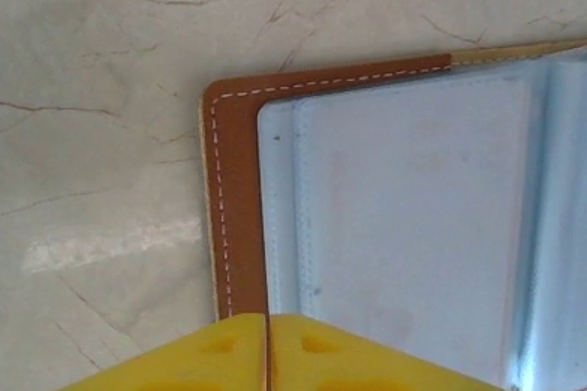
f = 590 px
In gripper coordinates, the offset from the fingertips to the brown wallet at (x=234, y=101) is 7 mm to the left, 22 mm up and 45 mm forward.
